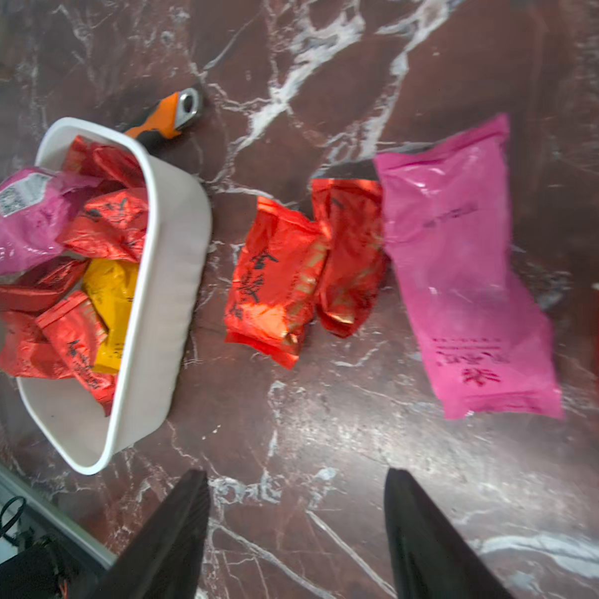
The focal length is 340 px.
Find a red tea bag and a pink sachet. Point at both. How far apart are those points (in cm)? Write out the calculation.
Red tea bag: pixel (347, 202), depth ≈ 18.4 cm
Pink sachet: pixel (480, 325), depth ≈ 14.1 cm
Gap across the image ≈ 7.7 cm
Depth gap = 18.4 - 14.1 = 4.3 cm
Straight-line distance = √(gap across the image² + depth gap²) = √(7.7² + 4.3²) = 8.8 cm
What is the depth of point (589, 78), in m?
0.15
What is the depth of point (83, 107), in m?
0.36
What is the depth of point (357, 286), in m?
0.18
